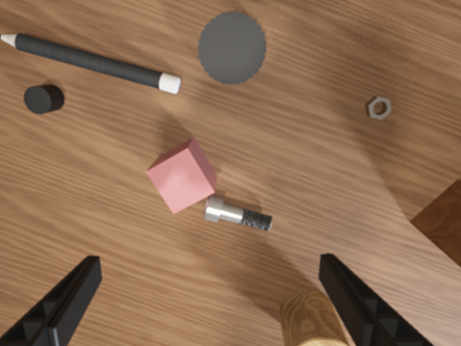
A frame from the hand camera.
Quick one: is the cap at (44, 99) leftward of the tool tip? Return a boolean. true
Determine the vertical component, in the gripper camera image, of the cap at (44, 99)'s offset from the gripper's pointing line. up: 2.5 inches
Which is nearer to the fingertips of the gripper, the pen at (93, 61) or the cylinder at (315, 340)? the cylinder
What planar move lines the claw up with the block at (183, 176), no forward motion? left: 0.6 inches / up: 0.7 inches
